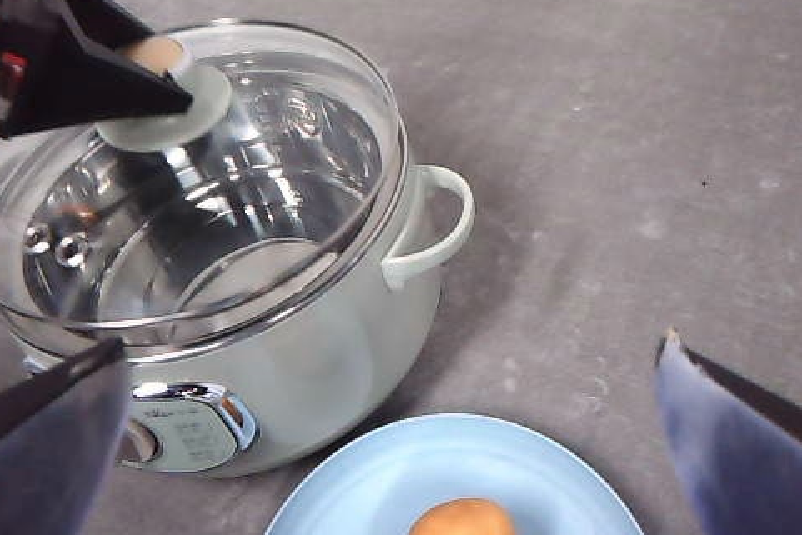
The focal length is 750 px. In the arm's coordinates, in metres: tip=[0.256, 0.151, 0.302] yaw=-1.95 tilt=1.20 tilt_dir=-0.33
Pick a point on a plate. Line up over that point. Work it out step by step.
Plate: pixel (334, 534)
Going straight down, the gripper lands: below the image
Error right in the image ≈ -0.064 m
Error up in the image ≈ 0.097 m
Image right, in the arm's axes = (cos(yaw), sin(yaw)) = (cos(-1.95), sin(-1.95)) = (-0.370, -0.929)
Image up, in the arm's axes = (-sin(yaw), cos(yaw)) = (0.929, -0.370)
Move = error right × image right + error up × image up = -0.064 × (-0.370, -0.929) + 0.097 × (0.929, -0.370) = (0.114, 0.024) m
Target = tip + move = (0.256, 0.151) + (0.114, 0.024) = (0.370, 0.175) m
Distance to move = √(0.114² + 0.024²) = 0.116 m
Already lined up (within 0.02 m)? 0.116 ≥ 0.02, so no
